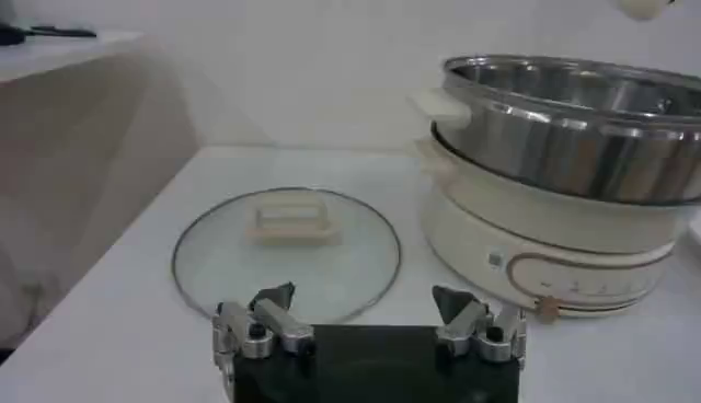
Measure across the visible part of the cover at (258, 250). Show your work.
Physical size ≈ 28.8 cm
Edges: (177, 244), (400, 263)
Apparent size = √((400 − 177)² + (263 − 244)²) = 224 px
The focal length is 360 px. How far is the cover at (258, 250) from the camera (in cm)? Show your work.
Depth = focal length × physical size / apparent size = 360 × 28.8 / 224 = 46.3 cm
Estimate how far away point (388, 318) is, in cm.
38.0
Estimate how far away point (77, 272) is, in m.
0.966
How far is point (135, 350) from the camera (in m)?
0.337
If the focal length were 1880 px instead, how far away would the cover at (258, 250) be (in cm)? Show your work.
Depth = focal length × physical size / apparent size = 1880 × 28.8 / 224 = 241.7 cm
